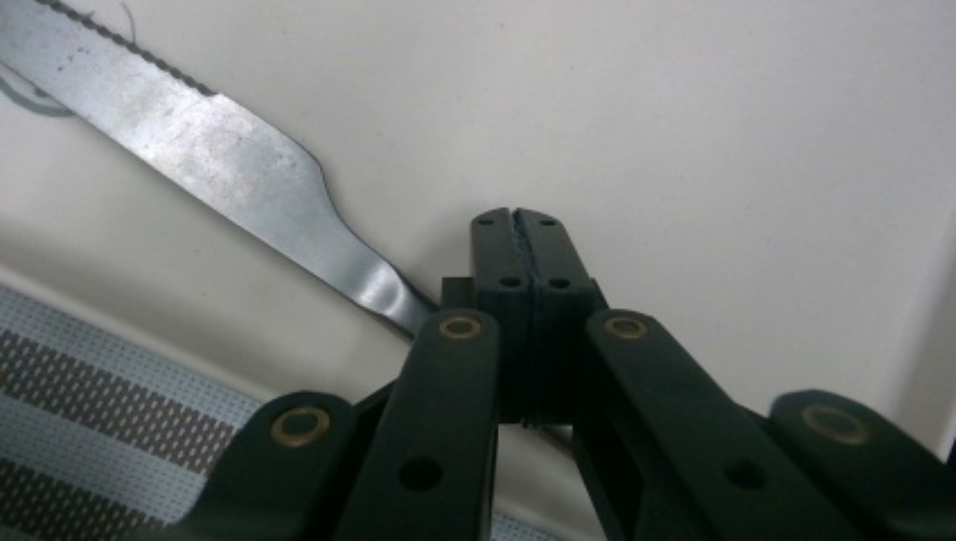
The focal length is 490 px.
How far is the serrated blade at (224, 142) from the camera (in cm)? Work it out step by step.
True size: about 2.0 cm
Endpoints: (192, 192), (247, 110)
Size in pixels = sqrt((247 - 192)^2 + (192 - 110)^2) = 99 px
Depth = focal length * true size / size in pixels = 490 * 2.0 / 99 = 9.9 cm
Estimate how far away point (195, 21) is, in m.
0.101
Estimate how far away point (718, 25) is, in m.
0.120
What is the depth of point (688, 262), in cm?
11.5
